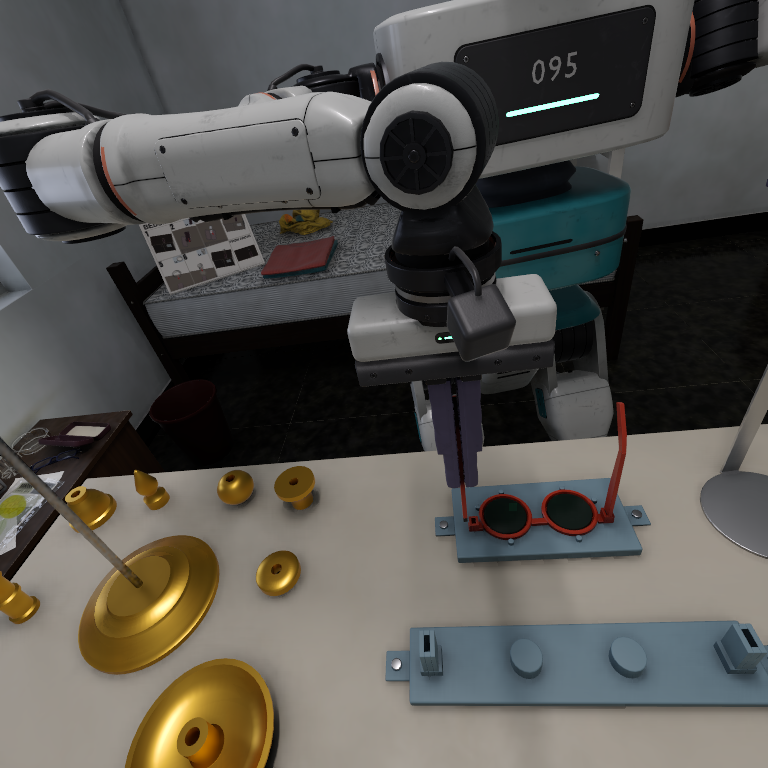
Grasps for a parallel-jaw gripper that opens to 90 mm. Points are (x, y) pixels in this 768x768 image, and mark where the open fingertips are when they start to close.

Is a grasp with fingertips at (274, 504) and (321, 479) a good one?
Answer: Yes

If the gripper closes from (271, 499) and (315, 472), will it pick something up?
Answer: Yes

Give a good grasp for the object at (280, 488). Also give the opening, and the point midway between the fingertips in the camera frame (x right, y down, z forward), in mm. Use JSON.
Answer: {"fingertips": [[274, 509], [326, 483]], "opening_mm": 71, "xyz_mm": [-105, 143, 552]}

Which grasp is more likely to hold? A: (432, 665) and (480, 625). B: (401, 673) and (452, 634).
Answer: B

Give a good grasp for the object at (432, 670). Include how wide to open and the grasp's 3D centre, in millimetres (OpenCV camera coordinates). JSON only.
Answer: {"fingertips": [[410, 658], [451, 659]], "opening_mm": 35, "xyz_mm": [40, 237, 375]}

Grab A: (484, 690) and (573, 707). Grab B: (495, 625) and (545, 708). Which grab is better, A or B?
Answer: B

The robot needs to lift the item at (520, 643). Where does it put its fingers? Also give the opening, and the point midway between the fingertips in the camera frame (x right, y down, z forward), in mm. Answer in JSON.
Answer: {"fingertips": [[497, 652], [555, 669]], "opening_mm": 47, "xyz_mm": [120, 234, 368]}

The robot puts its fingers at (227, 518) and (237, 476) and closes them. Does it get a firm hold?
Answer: Yes

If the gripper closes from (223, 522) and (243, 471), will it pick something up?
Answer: Yes

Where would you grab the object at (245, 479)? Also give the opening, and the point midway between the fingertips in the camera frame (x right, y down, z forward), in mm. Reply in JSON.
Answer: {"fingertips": [[215, 508], [262, 480]], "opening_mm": 66, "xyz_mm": [-190, 146, 574]}

